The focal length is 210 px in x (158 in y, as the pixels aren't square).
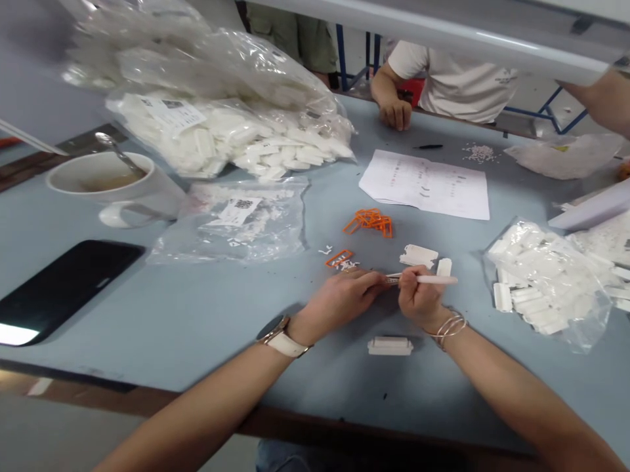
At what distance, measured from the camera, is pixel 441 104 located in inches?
25.03

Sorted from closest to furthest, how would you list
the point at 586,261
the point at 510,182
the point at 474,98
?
the point at 586,261 < the point at 510,182 < the point at 474,98

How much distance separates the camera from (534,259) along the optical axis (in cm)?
26.2

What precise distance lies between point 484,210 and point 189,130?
558 mm

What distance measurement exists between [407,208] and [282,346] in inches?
13.51

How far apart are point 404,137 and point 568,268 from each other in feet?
1.90

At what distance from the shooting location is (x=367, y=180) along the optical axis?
1.439ft

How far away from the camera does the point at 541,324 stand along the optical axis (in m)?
0.22

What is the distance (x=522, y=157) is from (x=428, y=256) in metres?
0.51

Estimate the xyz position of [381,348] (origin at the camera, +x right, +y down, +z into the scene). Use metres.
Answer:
(0.083, 0.194, 0.264)

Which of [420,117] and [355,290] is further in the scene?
[420,117]

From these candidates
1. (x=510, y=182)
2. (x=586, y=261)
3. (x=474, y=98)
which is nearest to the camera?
(x=586, y=261)

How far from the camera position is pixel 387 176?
0.44 meters

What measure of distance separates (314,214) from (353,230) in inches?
3.45

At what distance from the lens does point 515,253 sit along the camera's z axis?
0.918ft

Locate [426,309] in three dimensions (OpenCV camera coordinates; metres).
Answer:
(0.131, 0.122, 0.230)

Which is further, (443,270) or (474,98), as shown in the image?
(474,98)

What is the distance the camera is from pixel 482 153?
1.498ft

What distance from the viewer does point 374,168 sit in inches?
17.94

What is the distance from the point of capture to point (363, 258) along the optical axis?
14.12 inches

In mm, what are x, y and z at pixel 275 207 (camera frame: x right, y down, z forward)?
(-67, -70, 452)

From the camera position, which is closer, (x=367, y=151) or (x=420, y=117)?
(x=367, y=151)

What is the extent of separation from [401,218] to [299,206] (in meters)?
0.20
